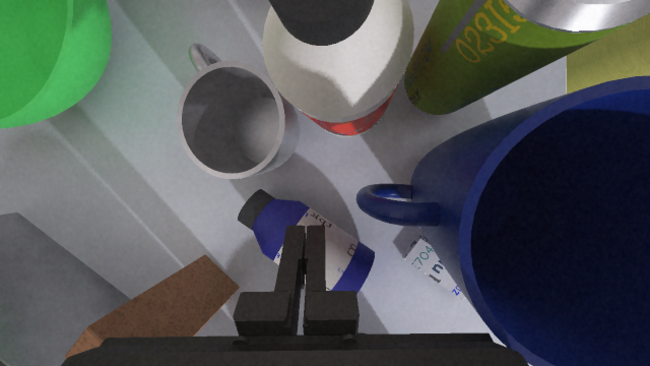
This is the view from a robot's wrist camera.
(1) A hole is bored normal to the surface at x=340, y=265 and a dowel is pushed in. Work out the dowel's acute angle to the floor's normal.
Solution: About 25°
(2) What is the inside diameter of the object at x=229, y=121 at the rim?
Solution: About 6 centimetres
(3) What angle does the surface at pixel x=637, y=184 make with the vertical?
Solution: About 2°
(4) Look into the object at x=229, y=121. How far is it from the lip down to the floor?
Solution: About 6 centimetres
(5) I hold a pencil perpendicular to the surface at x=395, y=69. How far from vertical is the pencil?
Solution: About 57°
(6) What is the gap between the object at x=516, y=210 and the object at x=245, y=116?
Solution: About 5 centimetres
